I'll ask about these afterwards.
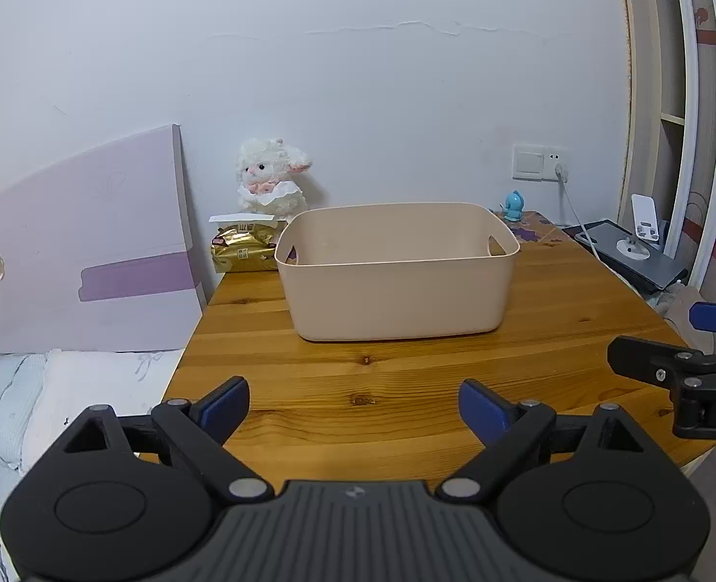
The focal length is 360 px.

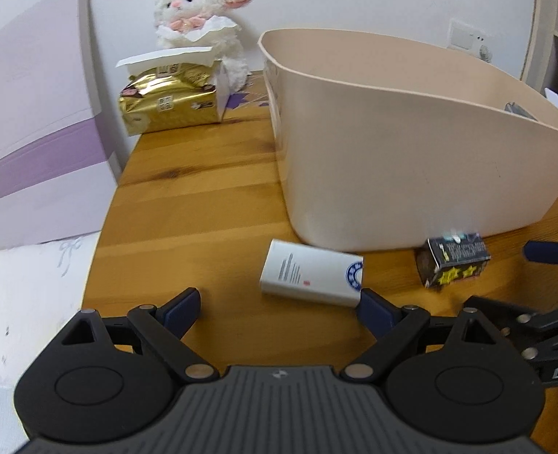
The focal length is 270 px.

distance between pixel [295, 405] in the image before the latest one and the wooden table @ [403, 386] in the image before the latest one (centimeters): 12
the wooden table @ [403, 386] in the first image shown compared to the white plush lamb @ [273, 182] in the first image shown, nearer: wooden table
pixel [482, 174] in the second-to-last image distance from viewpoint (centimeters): 82
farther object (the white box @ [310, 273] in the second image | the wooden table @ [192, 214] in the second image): wooden table
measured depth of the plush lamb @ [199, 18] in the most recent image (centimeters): 30
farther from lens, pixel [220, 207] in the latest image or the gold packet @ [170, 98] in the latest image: gold packet @ [170, 98] in the latest image
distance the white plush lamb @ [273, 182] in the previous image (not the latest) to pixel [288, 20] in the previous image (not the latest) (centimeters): 37
